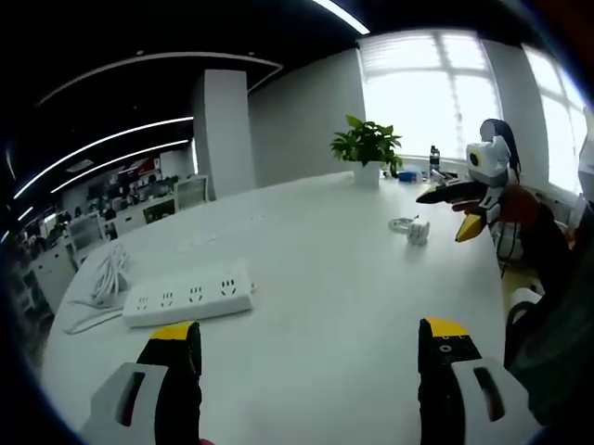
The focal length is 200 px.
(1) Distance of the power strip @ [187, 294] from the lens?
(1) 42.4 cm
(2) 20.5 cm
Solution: 2
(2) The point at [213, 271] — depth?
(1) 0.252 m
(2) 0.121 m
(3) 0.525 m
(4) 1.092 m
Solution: 1
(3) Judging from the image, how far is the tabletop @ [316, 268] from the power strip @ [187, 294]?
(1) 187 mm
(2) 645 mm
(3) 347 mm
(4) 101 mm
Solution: 1
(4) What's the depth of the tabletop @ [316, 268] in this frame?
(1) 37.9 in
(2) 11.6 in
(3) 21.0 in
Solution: 2
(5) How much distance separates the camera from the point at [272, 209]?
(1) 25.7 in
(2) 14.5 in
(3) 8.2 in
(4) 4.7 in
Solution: 1
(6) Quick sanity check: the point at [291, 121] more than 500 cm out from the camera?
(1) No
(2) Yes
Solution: 1
